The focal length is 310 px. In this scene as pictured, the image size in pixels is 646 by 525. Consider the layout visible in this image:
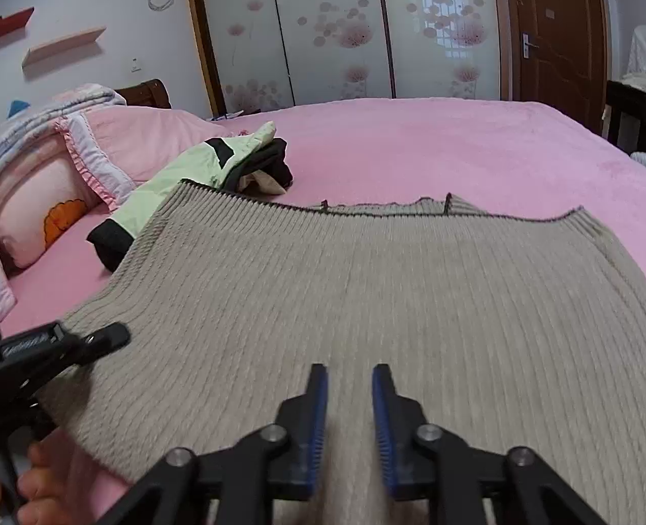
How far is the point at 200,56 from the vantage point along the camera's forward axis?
1902 millimetres

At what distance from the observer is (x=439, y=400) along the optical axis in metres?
0.15

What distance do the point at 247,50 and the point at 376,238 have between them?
2.29m

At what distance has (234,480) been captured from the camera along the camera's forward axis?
6.1 cm

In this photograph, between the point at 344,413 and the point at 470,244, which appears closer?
the point at 344,413

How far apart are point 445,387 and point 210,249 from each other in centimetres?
23.2

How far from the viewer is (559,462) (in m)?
0.10

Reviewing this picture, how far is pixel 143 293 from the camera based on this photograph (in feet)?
0.83

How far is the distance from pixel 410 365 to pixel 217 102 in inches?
101.58

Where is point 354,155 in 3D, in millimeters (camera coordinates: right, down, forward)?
(58, -206, 570)

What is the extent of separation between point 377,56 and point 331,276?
1971 mm

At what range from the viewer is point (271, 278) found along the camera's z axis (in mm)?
265

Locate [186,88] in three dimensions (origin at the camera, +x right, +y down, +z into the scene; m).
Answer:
(-1.015, -1.293, 1.868)

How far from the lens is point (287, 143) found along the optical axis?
0.78 meters

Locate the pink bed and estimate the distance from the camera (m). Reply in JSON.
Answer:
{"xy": [449, 144], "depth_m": 0.555}

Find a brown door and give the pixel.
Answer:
(551,18)

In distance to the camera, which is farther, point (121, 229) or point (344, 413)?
point (121, 229)

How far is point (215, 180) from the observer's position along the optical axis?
1.255ft
